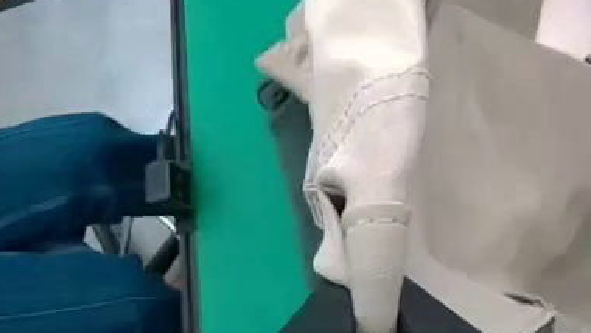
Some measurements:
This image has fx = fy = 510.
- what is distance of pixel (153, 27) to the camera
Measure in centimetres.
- Its depth is about 187.2cm.
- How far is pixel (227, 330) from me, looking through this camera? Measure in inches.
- Estimated at 18.8in.
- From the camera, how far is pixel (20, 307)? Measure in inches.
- Pixel (20, 307) sits about 27.2in away.
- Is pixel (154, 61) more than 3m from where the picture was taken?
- no
